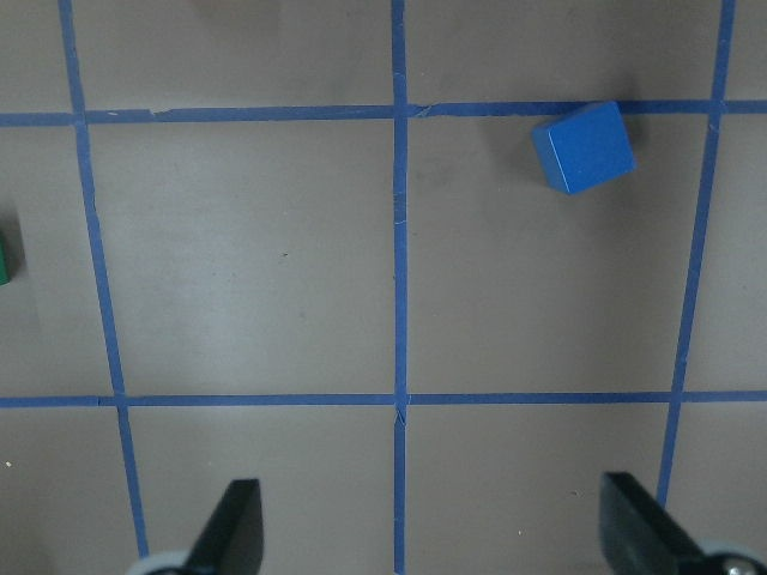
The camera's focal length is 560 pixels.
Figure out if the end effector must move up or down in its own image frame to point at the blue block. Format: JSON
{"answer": "up"}
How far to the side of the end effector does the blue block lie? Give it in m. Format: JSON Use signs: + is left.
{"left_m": -0.121}
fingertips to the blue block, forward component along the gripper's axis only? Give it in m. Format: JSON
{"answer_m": 0.233}
